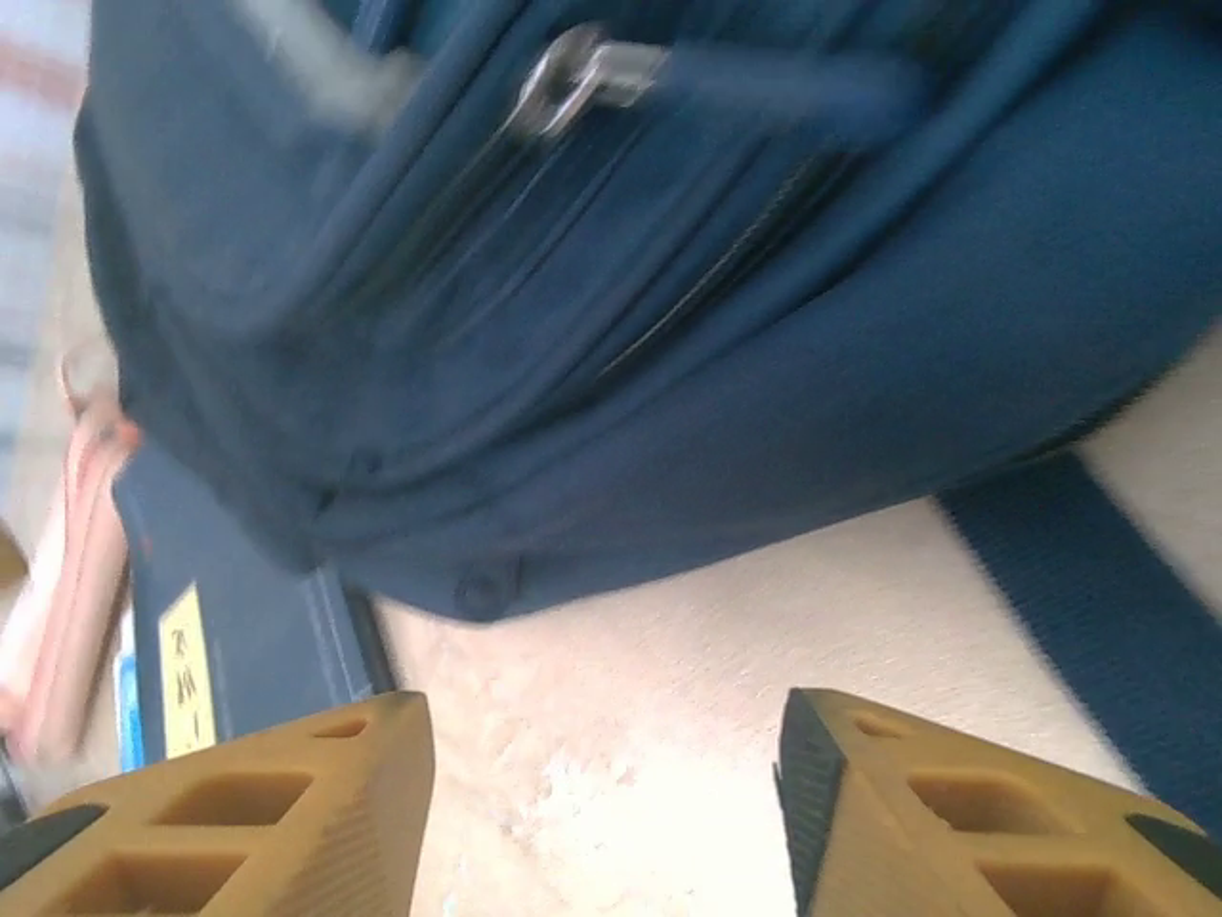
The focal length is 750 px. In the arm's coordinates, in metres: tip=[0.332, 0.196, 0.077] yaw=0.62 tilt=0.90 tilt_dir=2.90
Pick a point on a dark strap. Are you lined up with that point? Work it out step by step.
Dark strap: at (1110, 612)
Spot straight below the gripper: (831, 688)
Offset right in the picture ≈ 0.047 m
Offset up in the picture ≈ 0.014 m
Picture right, in the arm's axes = (cos(yaw), sin(yaw)) = (cos(0.62), sin(0.62)) = (0.814, 0.581)
Picture up, in the arm's axes = (-sin(yaw), cos(yaw)) = (-0.581, 0.814)
Move = offset right × picture right + offset up × picture up = 0.047 × (0.814, 0.581) + 0.014 × (-0.581, 0.814) = (0.030, 0.039) m
Target = tip + move = (0.332, 0.196) + (0.030, 0.039) = (0.362, 0.235) m
Distance to move = √(0.030² + 0.039²) = 0.049 m
Lined up (within 0.02 m)? 0.049 ≥ 0.02, so no
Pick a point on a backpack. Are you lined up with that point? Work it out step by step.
Backpack: at (600, 381)
Spot straight below the gripper: (831, 688)
Offset right in the picture ≈ -0.011 m
Offset up in the picture ≈ 0.050 m
Picture right, in the arm's axes = (cos(yaw), sin(yaw)) = (cos(0.62), sin(0.62)) = (0.814, 0.581)
Picture up, in the arm's axes = (-sin(yaw), cos(yaw)) = (-0.581, 0.814)
Move = offset right × picture right + offset up × picture up = -0.011 × (0.814, 0.581) + 0.050 × (-0.581, 0.814) = (-0.038, 0.034) m
Target = tip + move = (0.332, 0.196) + (-0.038, 0.034) = (0.294, 0.230) m
Distance to move = √((-0.038)² + 0.034²) = 0.051 m
Lined up (within 0.02 m)? 0.051 ≥ 0.02, so no
